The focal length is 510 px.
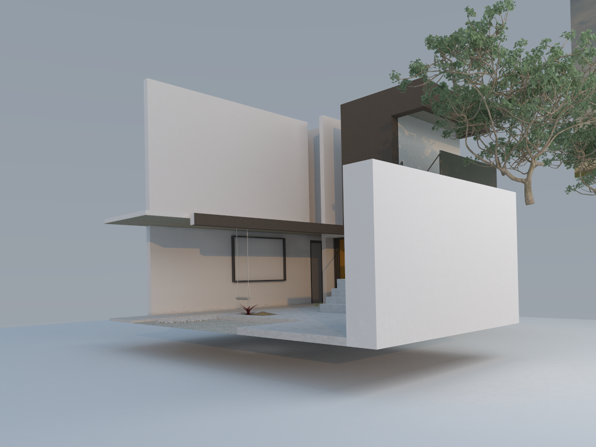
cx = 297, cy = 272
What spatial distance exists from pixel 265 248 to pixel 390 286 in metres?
8.84

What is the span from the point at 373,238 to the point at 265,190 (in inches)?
363

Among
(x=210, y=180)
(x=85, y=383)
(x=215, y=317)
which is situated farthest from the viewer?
(x=210, y=180)

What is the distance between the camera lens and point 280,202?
51.1 ft

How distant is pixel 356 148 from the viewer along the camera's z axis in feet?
47.3

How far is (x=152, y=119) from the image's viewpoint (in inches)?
498

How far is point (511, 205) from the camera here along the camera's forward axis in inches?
360

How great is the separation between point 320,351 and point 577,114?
314 inches

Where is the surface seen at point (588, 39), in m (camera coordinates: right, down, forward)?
(5.17, -4.15, 9.16)

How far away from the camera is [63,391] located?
7296 mm

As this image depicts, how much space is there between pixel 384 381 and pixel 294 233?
8619 millimetres

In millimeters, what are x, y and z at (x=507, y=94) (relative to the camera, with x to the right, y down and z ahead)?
(4299, -3647, 10558)

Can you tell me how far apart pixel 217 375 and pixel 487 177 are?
10406mm

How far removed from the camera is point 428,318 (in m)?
7.16

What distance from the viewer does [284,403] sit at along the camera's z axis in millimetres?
6357

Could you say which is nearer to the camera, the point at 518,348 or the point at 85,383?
the point at 85,383

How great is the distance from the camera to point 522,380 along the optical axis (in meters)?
7.40

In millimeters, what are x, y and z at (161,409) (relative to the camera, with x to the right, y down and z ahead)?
(-1639, 1650, 6170)

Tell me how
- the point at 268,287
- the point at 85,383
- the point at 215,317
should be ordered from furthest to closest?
1. the point at 268,287
2. the point at 215,317
3. the point at 85,383

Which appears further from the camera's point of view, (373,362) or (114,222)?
(114,222)

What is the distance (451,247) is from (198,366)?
15.7 ft

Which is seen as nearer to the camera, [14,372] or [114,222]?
[14,372]

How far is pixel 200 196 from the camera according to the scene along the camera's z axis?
44.5 feet
